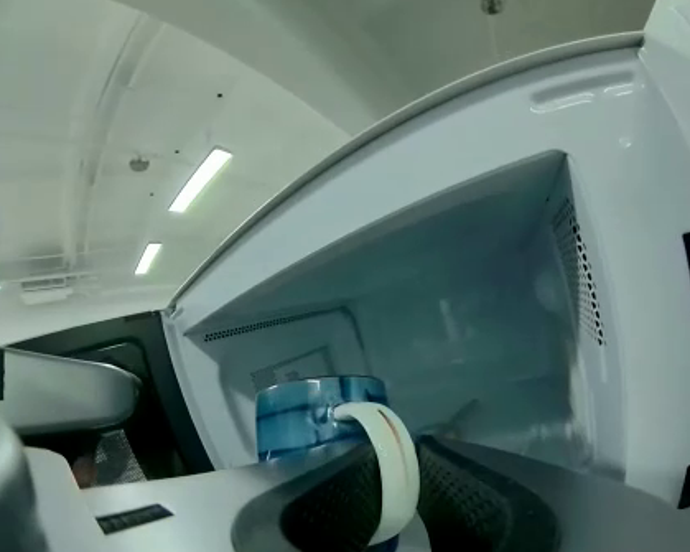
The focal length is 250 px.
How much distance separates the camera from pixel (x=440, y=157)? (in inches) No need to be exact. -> It's 3 in away.
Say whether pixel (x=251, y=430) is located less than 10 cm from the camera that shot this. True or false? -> False.
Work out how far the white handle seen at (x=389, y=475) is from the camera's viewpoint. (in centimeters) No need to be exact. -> It's 8 cm away.
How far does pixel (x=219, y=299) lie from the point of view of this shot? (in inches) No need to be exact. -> About 6 in from the camera.
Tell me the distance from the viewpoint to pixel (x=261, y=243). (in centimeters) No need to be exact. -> 12 cm.
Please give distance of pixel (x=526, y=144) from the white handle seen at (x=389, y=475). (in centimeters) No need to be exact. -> They're about 12 cm apart.
